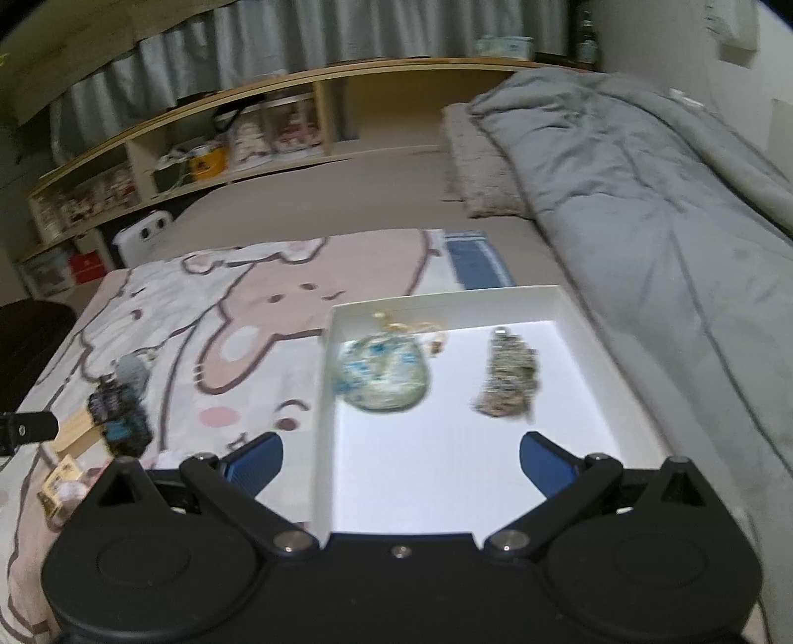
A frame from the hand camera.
- estimated 3D distance, the pillow @ column 483, row 169 to the white tray @ column 570, row 310 (centimetres): 46.8
- distance between the grey duvet @ column 669, row 198 and the blue floral pouch @ column 380, row 374 (centimetres): 50.8
- the blue floral pouch @ column 380, row 374 width estimate (centimetres): 9.1
